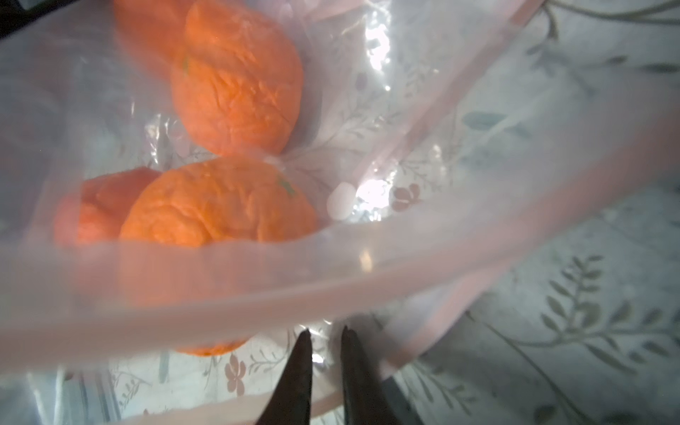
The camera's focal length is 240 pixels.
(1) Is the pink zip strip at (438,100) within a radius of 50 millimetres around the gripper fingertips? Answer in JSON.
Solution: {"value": false}
